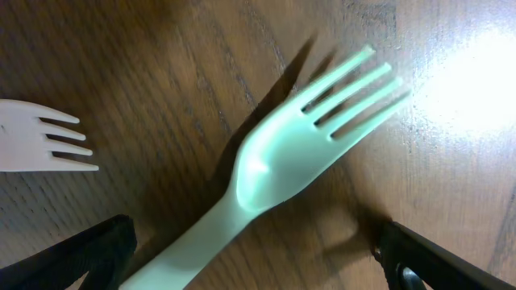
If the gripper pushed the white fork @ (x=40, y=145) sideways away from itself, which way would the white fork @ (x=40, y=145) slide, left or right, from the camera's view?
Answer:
left
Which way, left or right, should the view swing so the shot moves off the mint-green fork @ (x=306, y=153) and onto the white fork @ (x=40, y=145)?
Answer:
left
